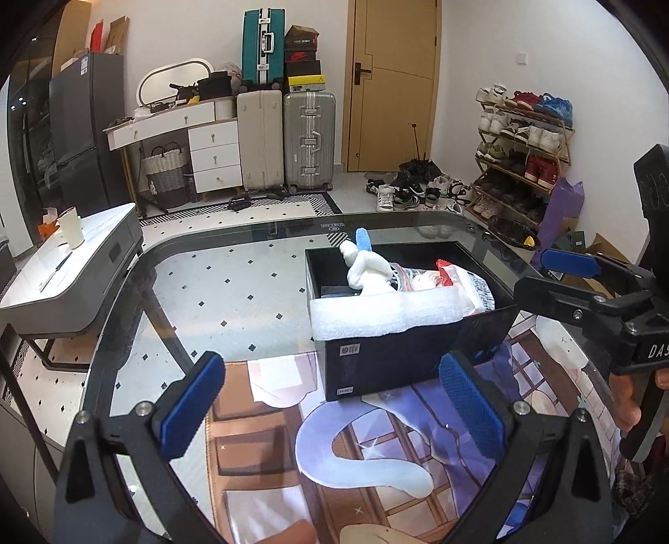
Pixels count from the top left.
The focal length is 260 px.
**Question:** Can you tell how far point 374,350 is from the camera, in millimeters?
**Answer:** 161 millimeters

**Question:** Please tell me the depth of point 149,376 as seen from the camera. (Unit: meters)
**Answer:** 0.207 meters

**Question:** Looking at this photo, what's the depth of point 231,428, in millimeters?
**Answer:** 166 millimeters

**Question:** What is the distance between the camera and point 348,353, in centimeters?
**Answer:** 15.8 centimeters

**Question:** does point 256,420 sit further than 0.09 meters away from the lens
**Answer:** Yes

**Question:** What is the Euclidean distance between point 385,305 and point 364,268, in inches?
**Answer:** 2.6 inches

